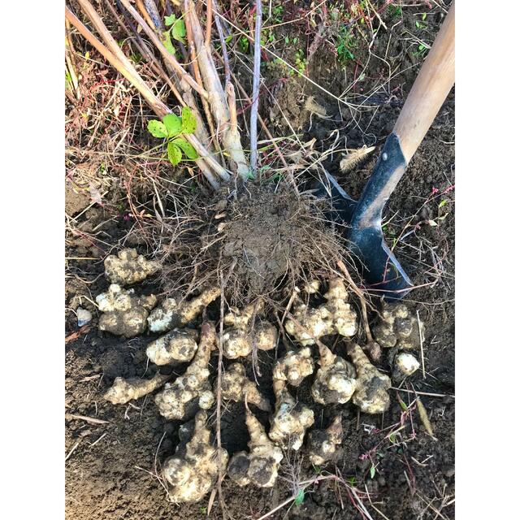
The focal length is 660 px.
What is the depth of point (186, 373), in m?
0.956
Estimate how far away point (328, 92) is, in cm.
113.6
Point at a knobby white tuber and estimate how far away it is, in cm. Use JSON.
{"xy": [191, 382], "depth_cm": 95.0}
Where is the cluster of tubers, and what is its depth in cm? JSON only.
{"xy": [235, 379], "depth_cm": 95.5}
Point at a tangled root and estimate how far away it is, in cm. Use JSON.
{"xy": [247, 243], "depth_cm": 96.2}
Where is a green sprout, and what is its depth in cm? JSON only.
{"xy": [174, 134], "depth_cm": 97.5}
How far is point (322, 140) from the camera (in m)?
1.112
